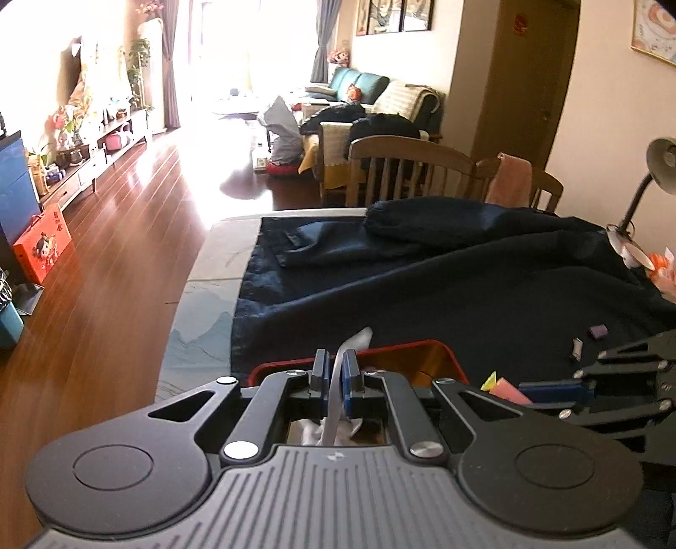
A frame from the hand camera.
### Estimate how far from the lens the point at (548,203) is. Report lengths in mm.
1070

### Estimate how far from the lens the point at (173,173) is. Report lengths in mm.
2602

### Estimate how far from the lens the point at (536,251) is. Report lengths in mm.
475

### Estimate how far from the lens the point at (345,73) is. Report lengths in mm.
3388

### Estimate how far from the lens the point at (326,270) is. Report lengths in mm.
445

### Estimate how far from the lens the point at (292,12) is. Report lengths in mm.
3158

